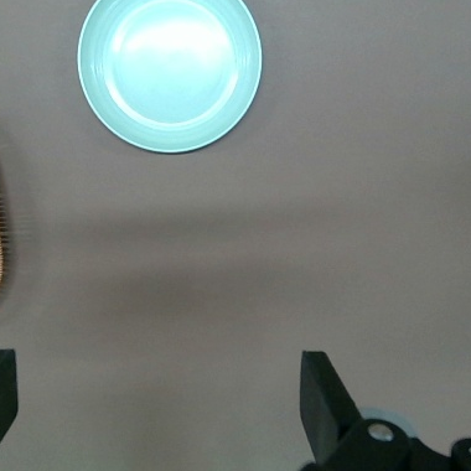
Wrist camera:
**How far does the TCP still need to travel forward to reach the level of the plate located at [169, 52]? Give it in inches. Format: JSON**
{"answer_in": 15.1}

